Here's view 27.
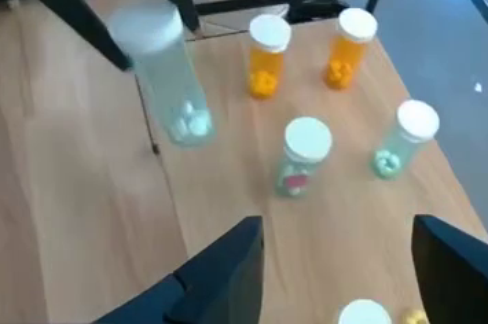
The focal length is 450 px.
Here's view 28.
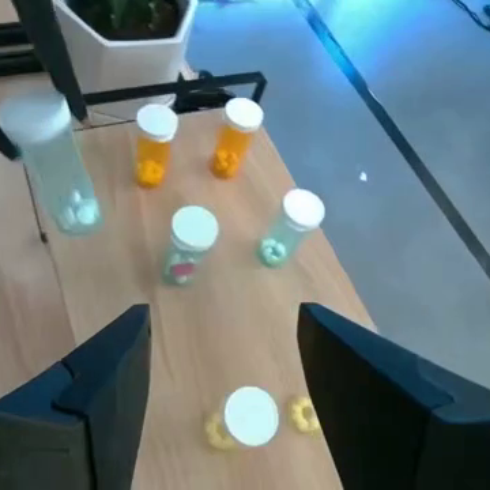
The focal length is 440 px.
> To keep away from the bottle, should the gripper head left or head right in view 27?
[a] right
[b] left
[a]
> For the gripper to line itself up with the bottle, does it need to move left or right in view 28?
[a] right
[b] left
[b]
